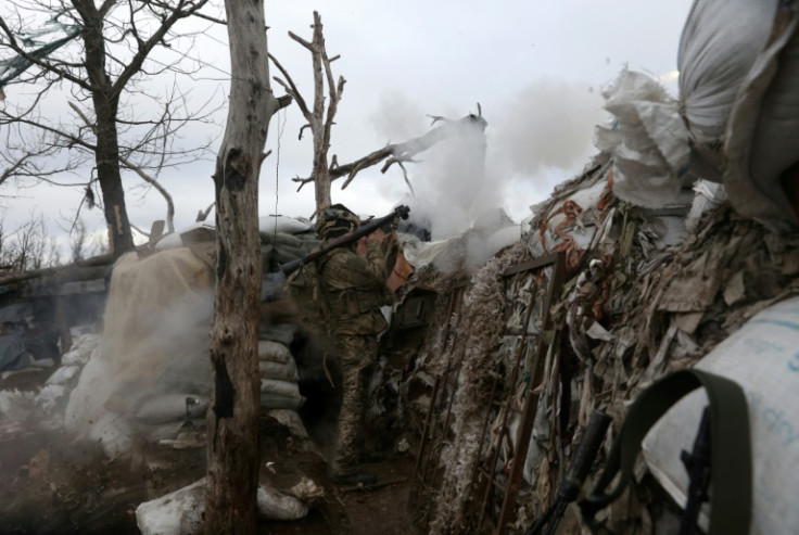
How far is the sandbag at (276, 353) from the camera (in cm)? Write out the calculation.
Edges: (258, 351), (291, 355)
Real size ≈ 33.8 cm
Apparent size = √((291 - 258)² + (355 - 351)²) = 33 px
Focal length ≈ 500 px
Distance = focal length · real size / apparent size = 500 · 33.8 / 33 = 512.1 cm
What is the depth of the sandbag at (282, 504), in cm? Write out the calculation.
Edges: (257, 494), (308, 512)
Real size ≈ 38.5 cm
Apparent size = √((308 - 257)² + (512 - 494)²) = 54 px
Distance = focal length · real size / apparent size = 500 · 38.5 / 54 = 356.5 cm
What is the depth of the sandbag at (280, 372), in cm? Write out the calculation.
Edges: (259, 369), (297, 372)
Real size ≈ 38.4 cm
Apparent size = √((297 - 259)² + (372 - 369)²) = 38 px
Distance = focal length · real size / apparent size = 500 · 38.4 / 38 = 505.3 cm
